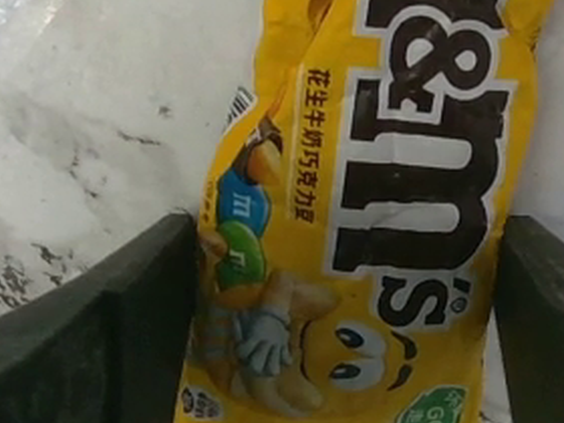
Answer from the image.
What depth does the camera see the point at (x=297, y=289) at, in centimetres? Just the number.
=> 13.3
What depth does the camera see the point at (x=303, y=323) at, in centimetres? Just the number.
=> 13.6
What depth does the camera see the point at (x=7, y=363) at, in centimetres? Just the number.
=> 8.4
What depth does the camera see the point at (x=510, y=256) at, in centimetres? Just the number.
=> 12.3
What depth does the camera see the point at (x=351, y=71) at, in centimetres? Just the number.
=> 11.6
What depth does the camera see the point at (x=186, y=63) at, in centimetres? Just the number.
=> 14.6
